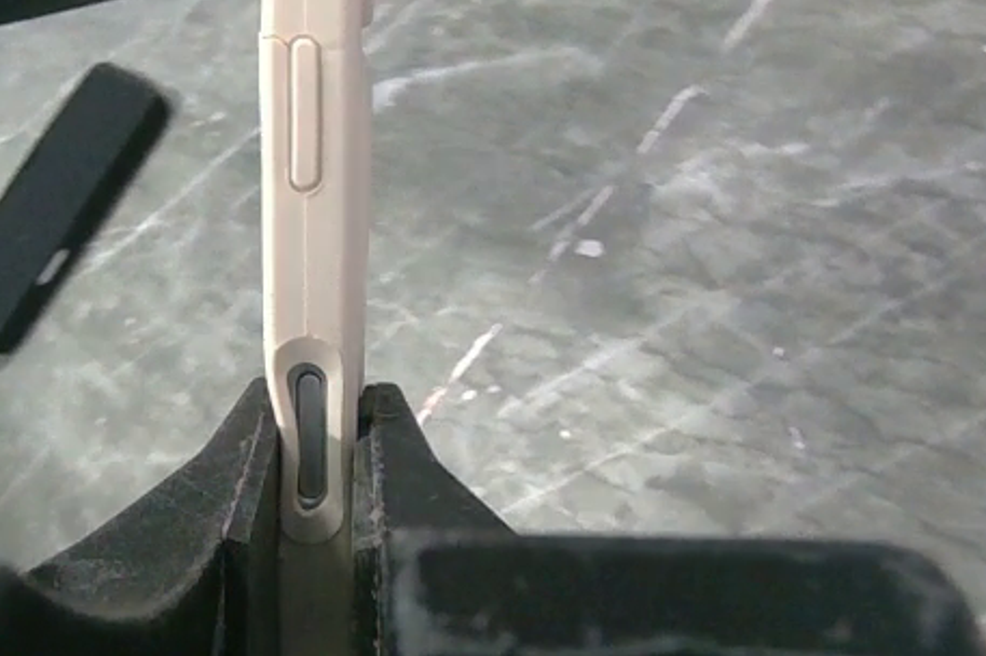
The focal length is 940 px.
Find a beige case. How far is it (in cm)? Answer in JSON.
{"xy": [305, 182], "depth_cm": 11.1}
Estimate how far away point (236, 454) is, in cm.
10.8
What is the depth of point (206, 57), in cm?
45.7
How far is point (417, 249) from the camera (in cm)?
33.6
